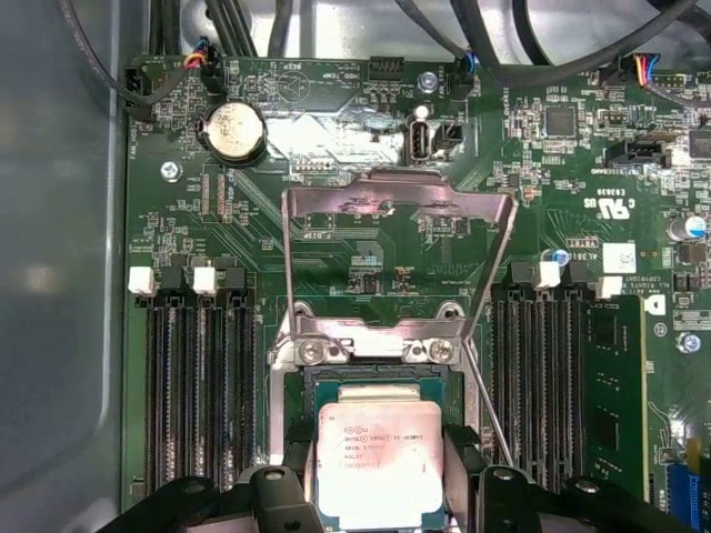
Is the coin battery narrow enough for fingers limited to a 1 centimeter opening?
nope
The coin battery stays where it is. Does the open socket need to be moved left or right to reach it?
left
To place the cpu at the coin battery, which direction across the image would it travel, left or right?
left
Is the cpu located up or down from the coin battery, as seen in the picture?
down
The coin battery doesn't move. Which direction in the frame, up or down, does the open socket have to travel to reach it?
up
